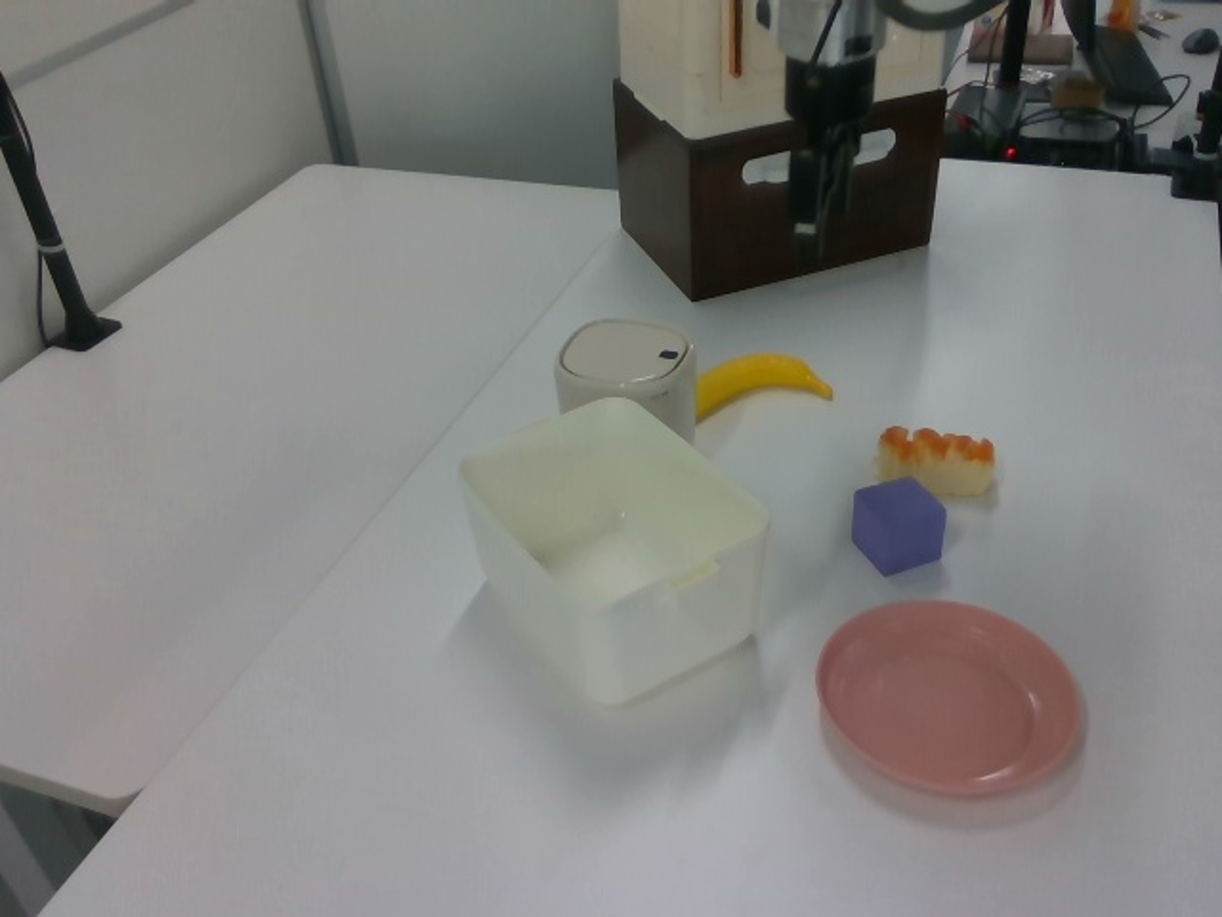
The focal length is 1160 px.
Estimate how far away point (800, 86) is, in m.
0.96
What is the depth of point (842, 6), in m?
0.90
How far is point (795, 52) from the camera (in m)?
0.94
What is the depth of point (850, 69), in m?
0.95
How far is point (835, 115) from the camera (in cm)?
96.5
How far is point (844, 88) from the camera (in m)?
0.95
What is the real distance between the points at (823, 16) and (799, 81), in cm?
6.3
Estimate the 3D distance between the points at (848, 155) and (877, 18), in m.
0.15
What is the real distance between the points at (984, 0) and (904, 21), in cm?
5.7
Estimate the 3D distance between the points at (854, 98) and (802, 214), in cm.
10.2
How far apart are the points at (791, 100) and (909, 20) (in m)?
0.17
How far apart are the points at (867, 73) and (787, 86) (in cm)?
6.7
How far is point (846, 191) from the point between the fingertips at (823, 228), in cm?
4.7
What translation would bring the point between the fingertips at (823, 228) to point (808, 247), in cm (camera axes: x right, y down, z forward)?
-2.2, 2.6, -4.5
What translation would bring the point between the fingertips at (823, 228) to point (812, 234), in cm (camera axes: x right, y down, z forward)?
-2.0, 1.6, -5.6
